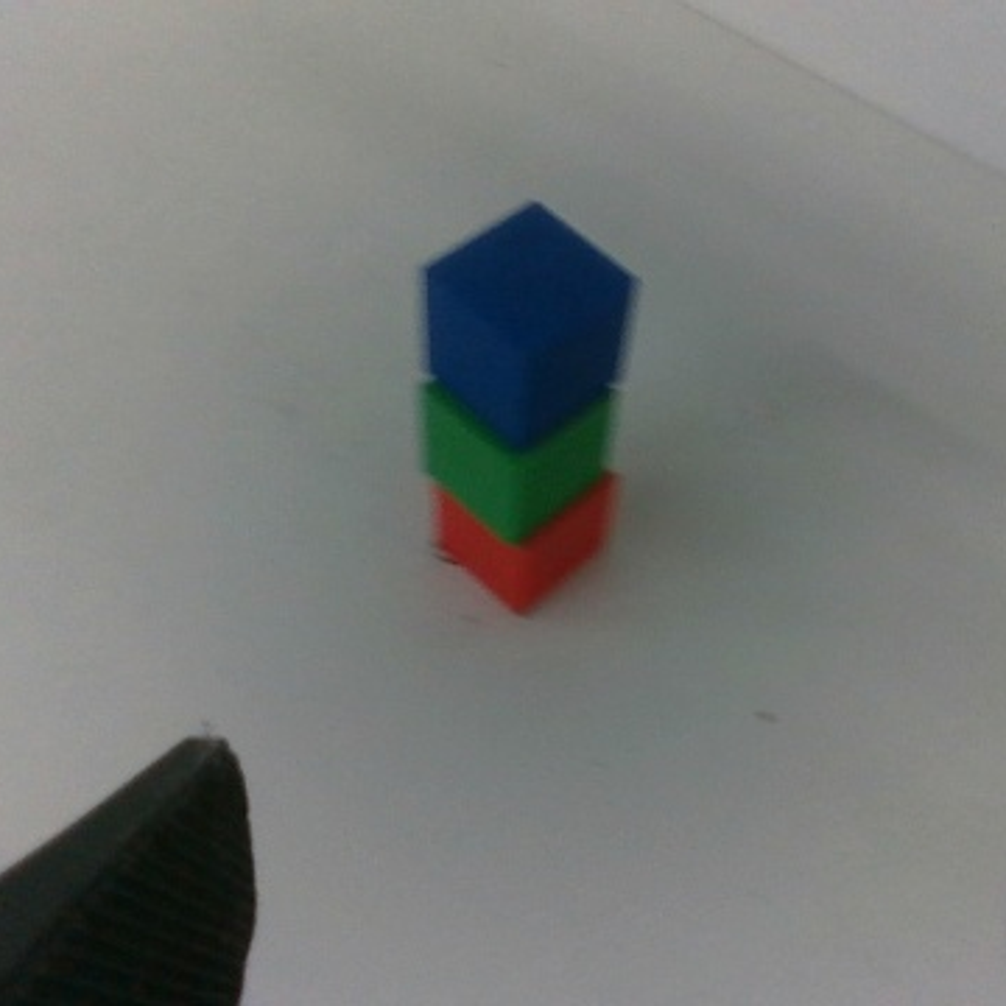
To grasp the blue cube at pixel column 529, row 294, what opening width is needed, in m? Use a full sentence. The blue cube at pixel column 529, row 294 has a width of 0.068 m.
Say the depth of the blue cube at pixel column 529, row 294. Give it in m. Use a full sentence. The camera is separated from the blue cube at pixel column 529, row 294 by 0.392 m.
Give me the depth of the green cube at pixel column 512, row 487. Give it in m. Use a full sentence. Relative to the camera, the green cube at pixel column 512, row 487 sits at a depth of 0.431 m.
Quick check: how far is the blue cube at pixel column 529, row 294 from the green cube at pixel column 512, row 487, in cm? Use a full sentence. Between the blue cube at pixel column 529, row 294 and the green cube at pixel column 512, row 487, the distance is 7.1 cm.
